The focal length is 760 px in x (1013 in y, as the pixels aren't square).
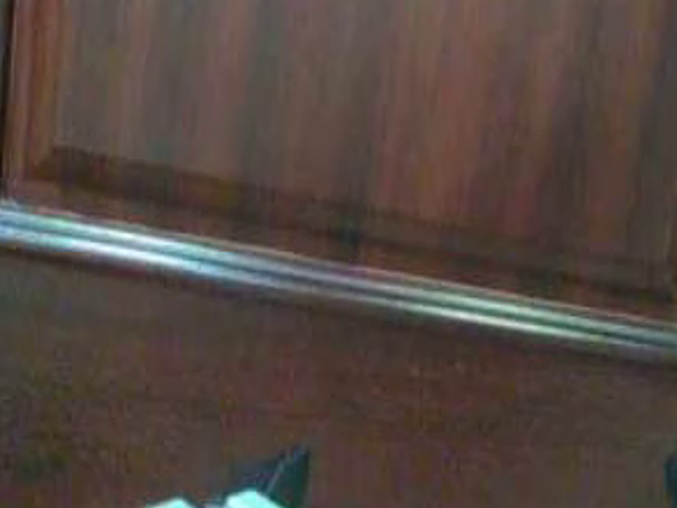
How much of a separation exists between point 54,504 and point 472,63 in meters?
0.306

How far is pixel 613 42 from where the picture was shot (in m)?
0.414

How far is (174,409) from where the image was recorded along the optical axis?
0.453m

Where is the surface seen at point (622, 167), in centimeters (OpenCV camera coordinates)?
(16.8, -3.8, 42.2)

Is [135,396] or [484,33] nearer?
[484,33]

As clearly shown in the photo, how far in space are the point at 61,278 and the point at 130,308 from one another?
3.9 centimetres

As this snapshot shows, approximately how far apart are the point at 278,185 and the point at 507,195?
0.131 meters

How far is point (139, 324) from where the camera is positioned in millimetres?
448

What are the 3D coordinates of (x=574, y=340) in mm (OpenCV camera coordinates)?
(141, 39, 434)

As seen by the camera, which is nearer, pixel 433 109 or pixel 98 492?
pixel 433 109

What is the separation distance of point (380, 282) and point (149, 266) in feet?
0.425

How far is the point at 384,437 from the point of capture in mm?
448

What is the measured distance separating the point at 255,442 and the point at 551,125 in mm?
221

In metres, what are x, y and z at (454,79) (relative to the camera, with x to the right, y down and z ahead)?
(0.067, -0.075, 0.422)

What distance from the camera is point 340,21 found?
0.422 metres

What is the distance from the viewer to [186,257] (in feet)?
1.448

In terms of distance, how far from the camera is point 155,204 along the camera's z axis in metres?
0.442

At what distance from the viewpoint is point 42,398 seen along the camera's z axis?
45.6cm

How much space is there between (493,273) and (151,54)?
0.213 metres

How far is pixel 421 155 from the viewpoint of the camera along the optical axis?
0.429 meters
